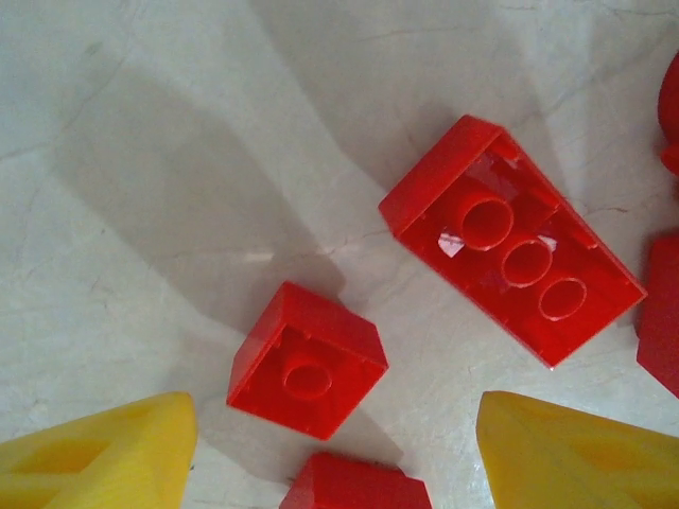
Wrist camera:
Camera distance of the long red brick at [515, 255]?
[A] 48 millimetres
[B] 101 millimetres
[B] 101 millimetres
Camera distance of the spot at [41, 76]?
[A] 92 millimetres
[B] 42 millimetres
[A] 92 millimetres
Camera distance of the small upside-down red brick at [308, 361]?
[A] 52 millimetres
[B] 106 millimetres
[B] 106 millimetres
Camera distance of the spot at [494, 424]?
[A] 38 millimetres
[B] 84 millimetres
[B] 84 millimetres
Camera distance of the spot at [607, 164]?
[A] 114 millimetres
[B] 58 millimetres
[A] 114 millimetres
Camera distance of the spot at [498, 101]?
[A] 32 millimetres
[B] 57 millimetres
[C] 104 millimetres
[C] 104 millimetres
